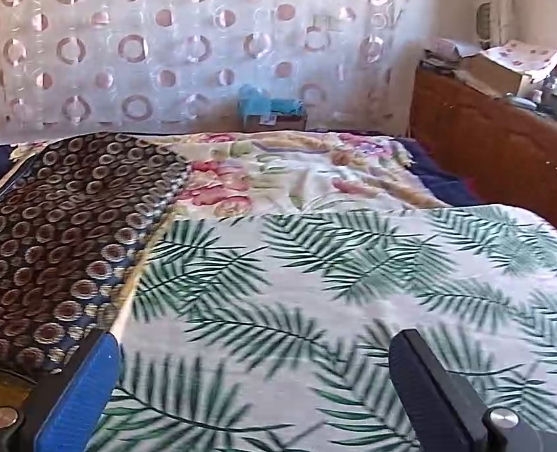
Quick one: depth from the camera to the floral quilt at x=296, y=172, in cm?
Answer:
Roughly 116.6 cm.
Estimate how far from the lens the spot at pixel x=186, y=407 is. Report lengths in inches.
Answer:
Roughly 9.2 in.
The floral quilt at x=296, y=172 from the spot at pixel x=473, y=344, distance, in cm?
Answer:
Roughly 90.9 cm.
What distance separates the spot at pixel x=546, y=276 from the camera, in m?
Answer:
Roughly 0.382 m.
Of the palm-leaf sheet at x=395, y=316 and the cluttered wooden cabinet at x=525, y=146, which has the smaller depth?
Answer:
The palm-leaf sheet.
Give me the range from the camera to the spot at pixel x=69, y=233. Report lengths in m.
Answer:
Roughly 0.257 m.
